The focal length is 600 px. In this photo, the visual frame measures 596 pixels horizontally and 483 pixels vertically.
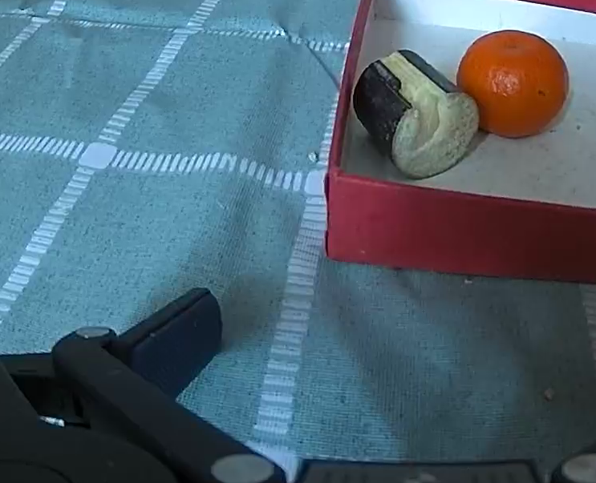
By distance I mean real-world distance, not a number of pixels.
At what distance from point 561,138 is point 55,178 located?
19.8 cm

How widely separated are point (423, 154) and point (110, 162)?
0.375 feet

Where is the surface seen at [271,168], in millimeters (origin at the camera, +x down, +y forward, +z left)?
(-26, 213, 10)

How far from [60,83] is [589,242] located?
0.751 feet

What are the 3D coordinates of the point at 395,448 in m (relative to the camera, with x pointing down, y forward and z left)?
(0.050, 0.137, -0.022)

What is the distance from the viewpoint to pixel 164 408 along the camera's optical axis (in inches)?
3.19

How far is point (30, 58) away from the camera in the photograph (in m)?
0.270

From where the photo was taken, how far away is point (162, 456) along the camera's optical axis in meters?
0.073

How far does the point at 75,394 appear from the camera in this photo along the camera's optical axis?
0.093 metres

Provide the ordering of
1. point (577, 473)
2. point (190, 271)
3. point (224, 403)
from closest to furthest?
point (577, 473)
point (224, 403)
point (190, 271)

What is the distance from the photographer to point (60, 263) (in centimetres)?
17.9

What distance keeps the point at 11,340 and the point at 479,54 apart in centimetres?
18.8

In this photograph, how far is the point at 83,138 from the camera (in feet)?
0.738

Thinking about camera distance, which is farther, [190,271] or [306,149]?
[306,149]

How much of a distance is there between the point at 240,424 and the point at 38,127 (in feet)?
0.512

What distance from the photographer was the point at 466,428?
14.0cm

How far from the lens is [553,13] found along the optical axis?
282 mm

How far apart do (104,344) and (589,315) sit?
13.5 centimetres

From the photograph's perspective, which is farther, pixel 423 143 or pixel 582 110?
pixel 582 110

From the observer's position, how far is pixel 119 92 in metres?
0.249

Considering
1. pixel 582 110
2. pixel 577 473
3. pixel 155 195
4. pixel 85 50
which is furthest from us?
pixel 85 50

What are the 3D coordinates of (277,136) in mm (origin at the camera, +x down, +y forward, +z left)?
(-40, 225, 8)

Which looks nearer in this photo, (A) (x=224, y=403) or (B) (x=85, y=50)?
(A) (x=224, y=403)
